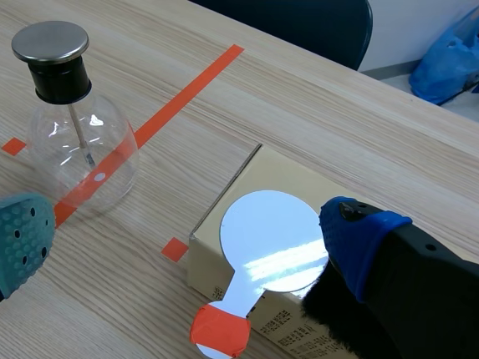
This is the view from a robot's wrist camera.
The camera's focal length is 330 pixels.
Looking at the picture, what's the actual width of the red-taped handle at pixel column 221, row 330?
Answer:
2.0 centimeters
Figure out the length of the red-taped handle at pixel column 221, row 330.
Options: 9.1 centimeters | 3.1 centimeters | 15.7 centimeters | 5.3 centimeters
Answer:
3.1 centimeters
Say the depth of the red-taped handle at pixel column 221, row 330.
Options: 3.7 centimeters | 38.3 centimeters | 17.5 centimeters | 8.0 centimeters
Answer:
17.5 centimeters
